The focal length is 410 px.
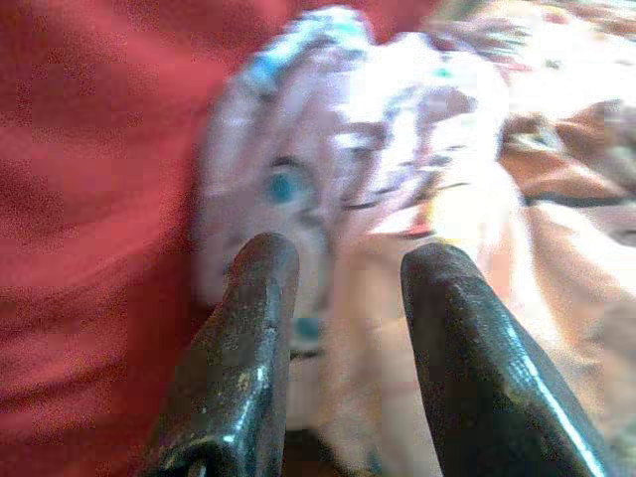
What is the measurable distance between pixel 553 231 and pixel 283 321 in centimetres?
32.0

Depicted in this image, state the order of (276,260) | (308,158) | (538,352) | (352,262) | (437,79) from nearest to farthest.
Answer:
(538,352) → (276,260) → (352,262) → (308,158) → (437,79)

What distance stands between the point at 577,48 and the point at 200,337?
995 mm

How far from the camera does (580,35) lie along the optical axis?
850 mm

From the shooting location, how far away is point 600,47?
809mm

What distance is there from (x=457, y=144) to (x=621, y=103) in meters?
0.167

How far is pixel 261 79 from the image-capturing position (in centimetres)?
34.0

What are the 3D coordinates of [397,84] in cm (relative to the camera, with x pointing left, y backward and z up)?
(-7.8, -39.3, 15.2)

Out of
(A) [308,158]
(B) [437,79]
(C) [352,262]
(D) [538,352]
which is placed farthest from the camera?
(B) [437,79]

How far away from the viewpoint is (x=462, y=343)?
65 mm

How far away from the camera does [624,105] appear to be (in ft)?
1.215

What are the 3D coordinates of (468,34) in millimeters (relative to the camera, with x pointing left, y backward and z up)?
(-299, -791, 408)

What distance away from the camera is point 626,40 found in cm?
84.9

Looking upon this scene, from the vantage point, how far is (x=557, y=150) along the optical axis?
37.6cm

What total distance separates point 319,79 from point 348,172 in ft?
0.289

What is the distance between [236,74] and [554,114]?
0.314 meters

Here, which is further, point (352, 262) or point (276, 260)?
point (352, 262)

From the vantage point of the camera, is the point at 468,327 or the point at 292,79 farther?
the point at 292,79

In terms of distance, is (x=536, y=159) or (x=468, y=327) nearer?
(x=468, y=327)

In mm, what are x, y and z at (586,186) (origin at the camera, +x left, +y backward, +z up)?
(-239, -353, 47)

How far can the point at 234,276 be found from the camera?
0.082 m

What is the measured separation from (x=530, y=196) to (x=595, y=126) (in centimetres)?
10.8

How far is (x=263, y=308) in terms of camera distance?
68 millimetres
